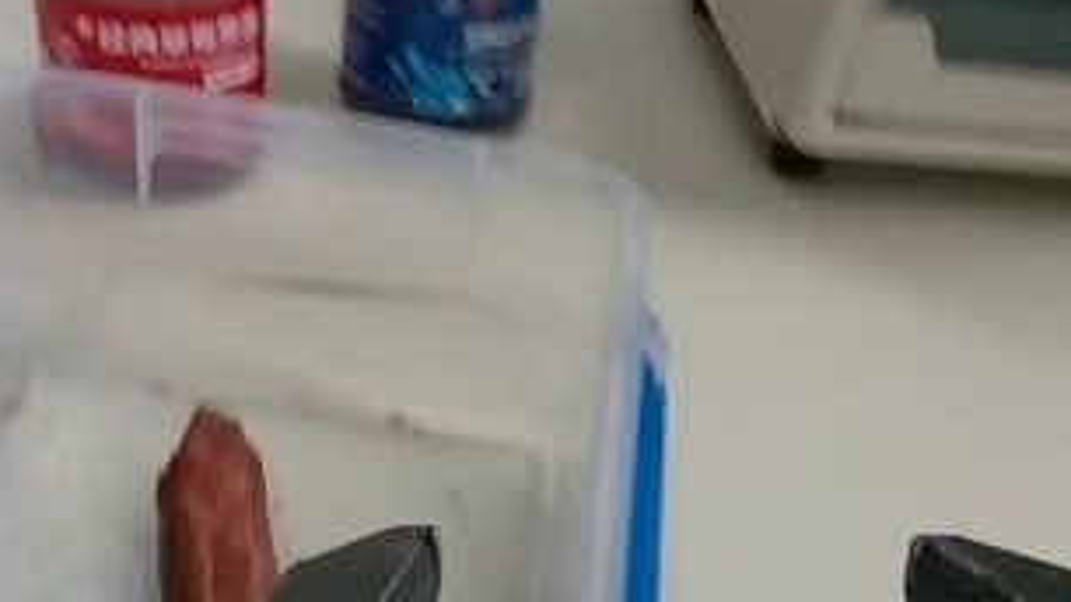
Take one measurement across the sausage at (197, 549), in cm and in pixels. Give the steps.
Real size: about 2.0 cm
Opposite edges: (159, 555), (270, 538)
Apparent size = sqrt((270 - 159)^2 + (555 - 538)^2) = 112 px
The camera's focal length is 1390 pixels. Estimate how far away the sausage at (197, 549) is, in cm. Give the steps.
Distance = focal length * real size / apparent size = 1390 * 2.0 / 112 = 24.8 cm
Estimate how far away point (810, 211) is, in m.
0.391
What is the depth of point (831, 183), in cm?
40.5
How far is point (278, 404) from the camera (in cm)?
29.7
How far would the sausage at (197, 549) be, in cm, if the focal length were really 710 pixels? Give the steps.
Distance = focal length * real size / apparent size = 710 * 2.0 / 112 = 12.7 cm
